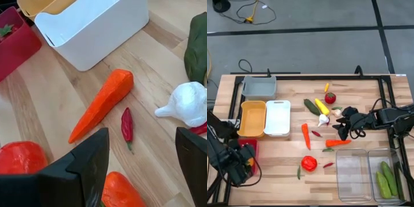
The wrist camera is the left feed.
Determine whether the gripper is lined up with the carrot located at x=102, y=103 to a tolerance of 39 mm.
(A) Yes (B) No
B
sideways + vertical offset from gripper axis to the red basket located at x=2, y=51
(A) left: 287 mm, up: 20 mm (B) left: 287 mm, down: 20 mm (C) right: 287 mm, down: 20 mm (D) right: 287 mm, up: 20 mm
A
Check whether the end effector's approach axis comes within 30 mm of the white garlic located at x=188, y=103.
(A) No (B) Yes
A
The gripper needs to line up with the small red chili located at x=126, y=124; what side-to-side move does that take? Roughly is fine.
Left: 8 mm
